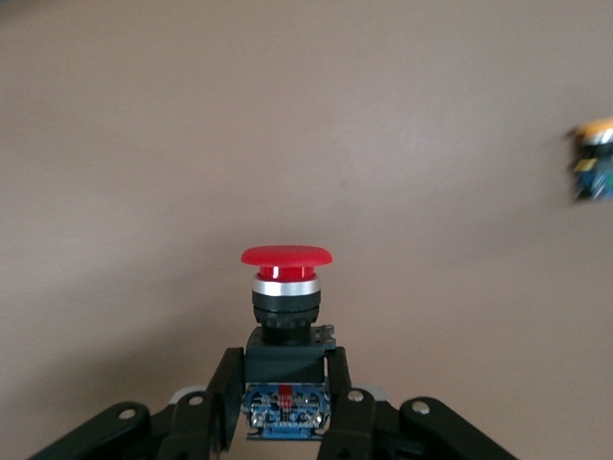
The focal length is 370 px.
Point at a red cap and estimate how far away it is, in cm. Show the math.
Pixel: (280, 263)
Endpoints: (244, 263), (329, 263)
Size in the image = 329 - 244 = 85 px
Physical size ≈ 3.7 cm
Distance from the camera = focal length × physical size / size in the image = 370 × 3.7 / 85 = 16.1 cm
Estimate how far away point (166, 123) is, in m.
0.39
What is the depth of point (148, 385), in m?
0.42
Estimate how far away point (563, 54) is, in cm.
39.2
